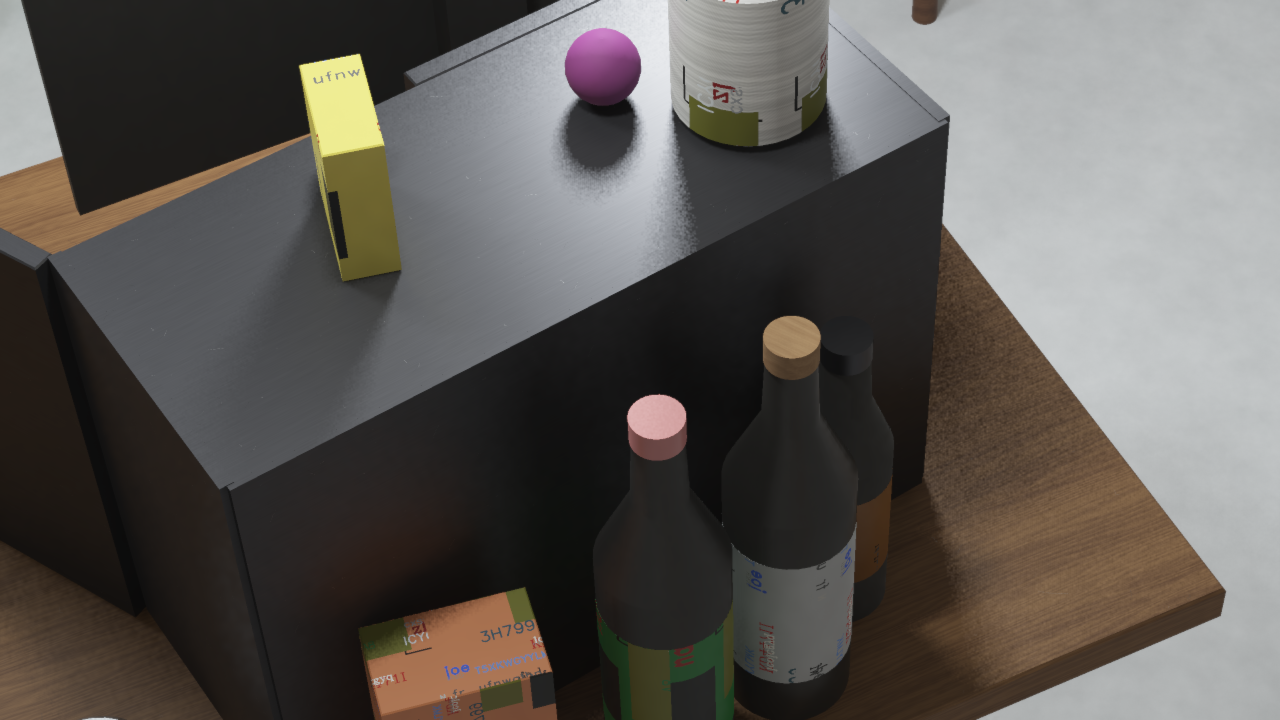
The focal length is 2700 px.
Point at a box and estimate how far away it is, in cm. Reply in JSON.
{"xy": [351, 167], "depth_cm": 137.0}
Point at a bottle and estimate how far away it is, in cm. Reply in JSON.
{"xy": [664, 584], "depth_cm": 143.5}
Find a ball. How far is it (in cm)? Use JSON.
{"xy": [603, 66], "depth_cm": 148.1}
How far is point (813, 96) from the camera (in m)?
1.475
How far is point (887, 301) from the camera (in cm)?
157.4
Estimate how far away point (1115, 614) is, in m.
1.659
